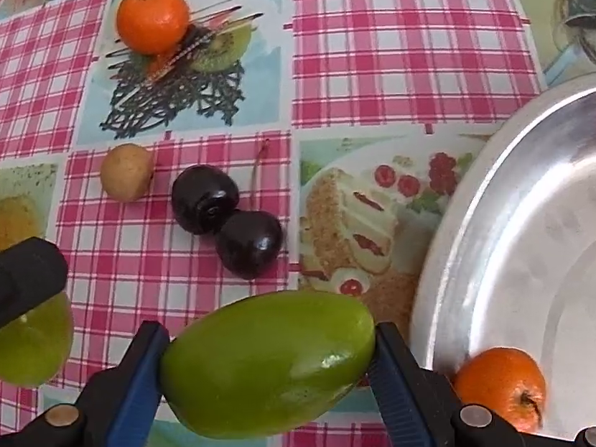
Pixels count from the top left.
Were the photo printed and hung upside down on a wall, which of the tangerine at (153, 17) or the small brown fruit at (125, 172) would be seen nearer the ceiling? The small brown fruit
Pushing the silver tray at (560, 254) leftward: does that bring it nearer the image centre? Yes
